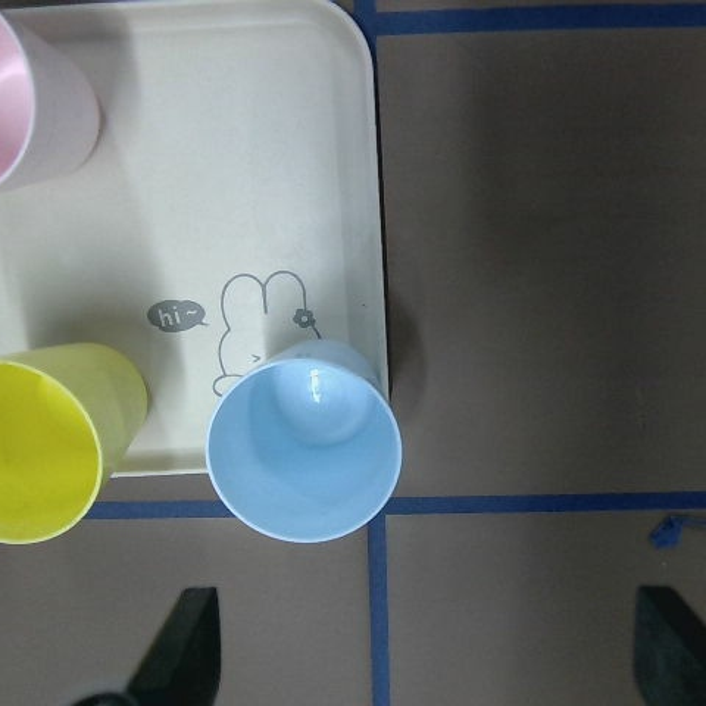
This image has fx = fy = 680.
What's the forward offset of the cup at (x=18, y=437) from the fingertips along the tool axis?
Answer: 0.145 m or so.
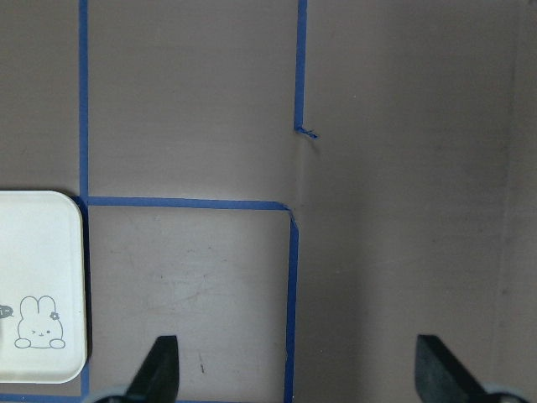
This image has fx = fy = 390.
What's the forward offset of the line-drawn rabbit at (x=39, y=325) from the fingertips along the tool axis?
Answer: 0.277 m or so.
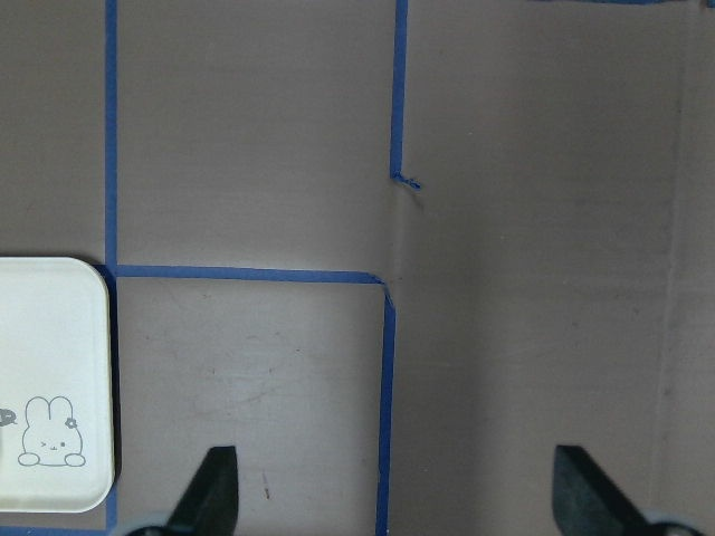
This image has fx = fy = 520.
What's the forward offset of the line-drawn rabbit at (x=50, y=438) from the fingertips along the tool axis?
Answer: 0.278 m or so.
